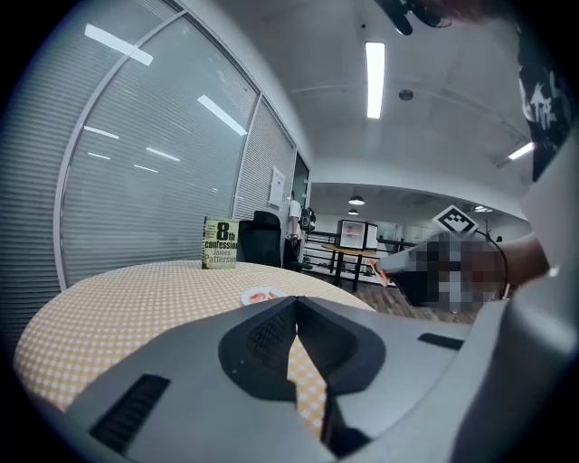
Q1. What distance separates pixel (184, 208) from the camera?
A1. ~702 mm

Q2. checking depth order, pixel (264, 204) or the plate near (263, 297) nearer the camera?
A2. the plate near (263, 297)

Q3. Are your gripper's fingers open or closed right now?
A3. The gripper looks closed or nearly closed, with the tips of its two dark fingers meeting.

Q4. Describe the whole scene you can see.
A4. You are looking across a rounded, checkered tabletop holding a standing book and a small white plate with something reddish on it. On the left is a wall of glass panels with blinds, and a dark chair stands behind the table. Farther back, the office-like room has ceiling lights, another table and shelving, while an arm and a black-and-white marker are visible on the right.

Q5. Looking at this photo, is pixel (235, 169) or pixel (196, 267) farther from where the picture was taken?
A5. pixel (235, 169)

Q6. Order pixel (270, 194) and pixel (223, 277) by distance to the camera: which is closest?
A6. pixel (223, 277)

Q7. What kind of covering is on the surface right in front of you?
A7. It is covered with a yellow and white checkered cloth or pattern.

